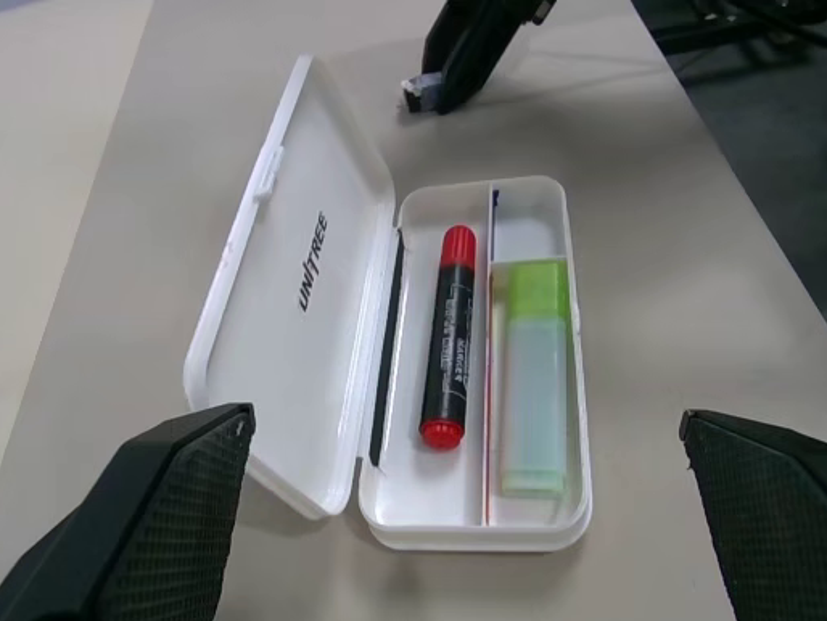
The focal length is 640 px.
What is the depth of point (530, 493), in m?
0.24
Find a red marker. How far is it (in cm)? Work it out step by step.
Position in the image: (448, 337)
Opposite edges: (432, 336), (470, 339)
Span in the image = sqrt((470 - 432)**2 + (339 - 336)**2) = 38 px
Actual span ~ 1.7 cm
Distance = focal length * actual span / span in the image = 640 * 1.7 / 38 = 28.6 cm
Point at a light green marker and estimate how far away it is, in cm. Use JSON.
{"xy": [533, 377], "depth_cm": 27.1}
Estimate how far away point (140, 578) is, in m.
0.06
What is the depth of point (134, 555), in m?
0.06
